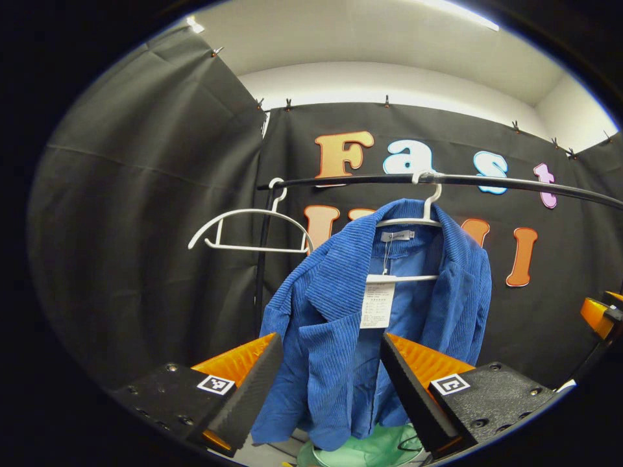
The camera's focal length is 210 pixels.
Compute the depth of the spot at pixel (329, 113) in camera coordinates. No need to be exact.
Close to 97 centimeters.
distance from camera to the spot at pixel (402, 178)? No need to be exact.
About 32 centimeters.
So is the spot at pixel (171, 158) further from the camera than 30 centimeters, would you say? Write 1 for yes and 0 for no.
1
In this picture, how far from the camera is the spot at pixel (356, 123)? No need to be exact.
It's about 92 centimeters away.
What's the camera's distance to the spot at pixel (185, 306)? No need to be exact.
61 centimeters from the camera.
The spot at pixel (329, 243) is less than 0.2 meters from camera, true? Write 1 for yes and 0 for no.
0
